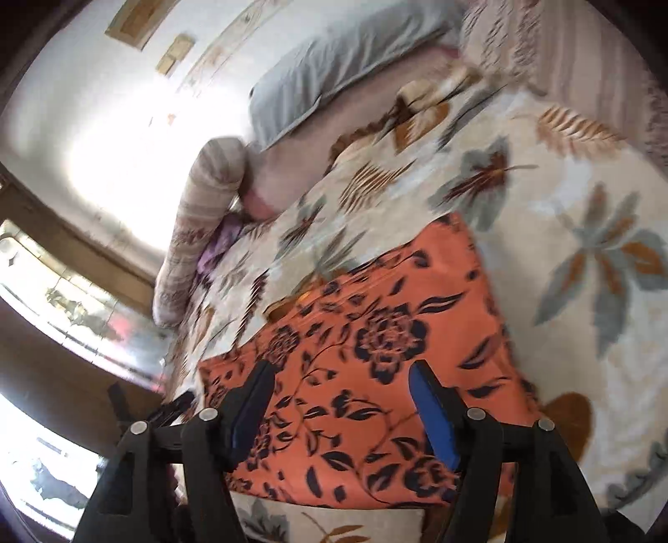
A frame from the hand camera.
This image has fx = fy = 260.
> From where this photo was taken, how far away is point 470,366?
approx. 15.6 centimetres
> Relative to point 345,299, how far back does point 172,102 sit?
approx. 29.6 centimetres
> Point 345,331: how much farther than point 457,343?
approx. 9.2 centimetres
